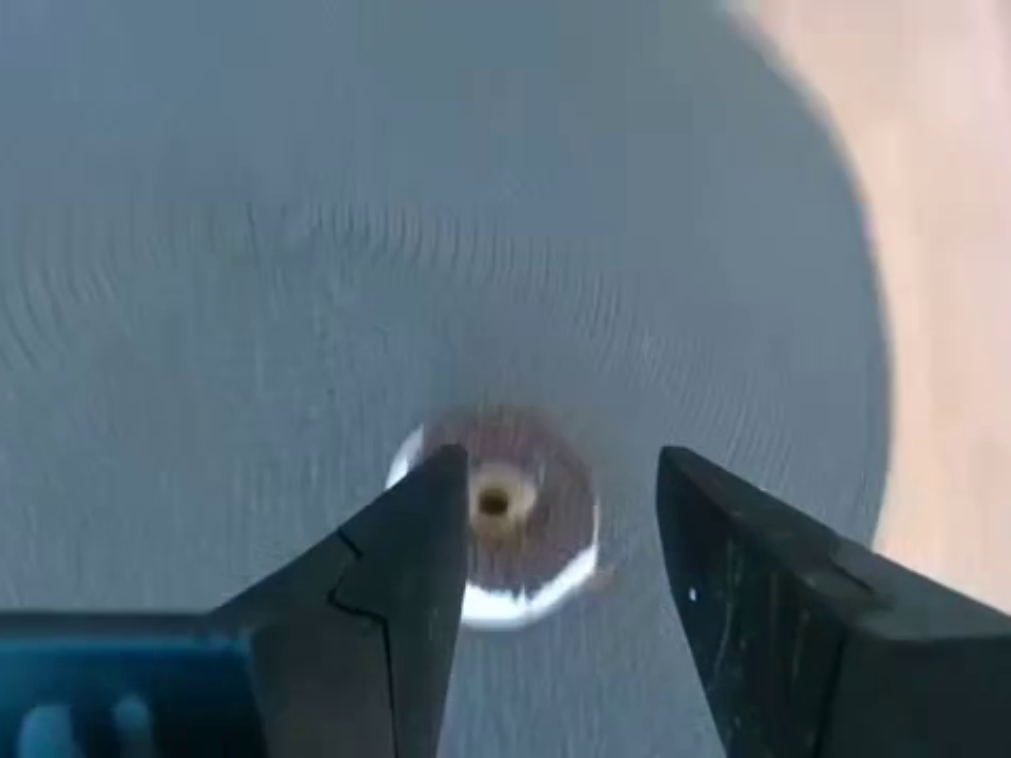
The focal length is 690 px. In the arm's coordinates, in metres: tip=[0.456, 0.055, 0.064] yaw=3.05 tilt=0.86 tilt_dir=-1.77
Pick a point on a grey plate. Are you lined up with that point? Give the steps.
Grey plate: pixel (226, 230)
Where the gripper would land if it went straight down: (500, 583)
Offset right in the picture ≈ -0.080 m
Offset up in the picture ≈ 0.098 m
Picture right, in the arm's axes = (cos(yaw), sin(yaw)) = (cos(3.05), sin(3.05)) = (-0.996, 0.091)
Picture up, in the arm's axes = (-sin(yaw), cos(yaw)) = (-0.091, -0.996)
Move = offset right × picture right + offset up × picture up = -0.080 × (-0.996, 0.091) + 0.098 × (-0.091, -0.996) = (0.071, -0.105) m
New position = tip + move = (0.456, 0.055) + (0.071, -0.105) = (0.527, -0.050) m
Distance to move = √(0.071² + (-0.105)²) = 0.127 m
Lined up (within 0.02 m)? 0.127 ≥ 0.02, so no
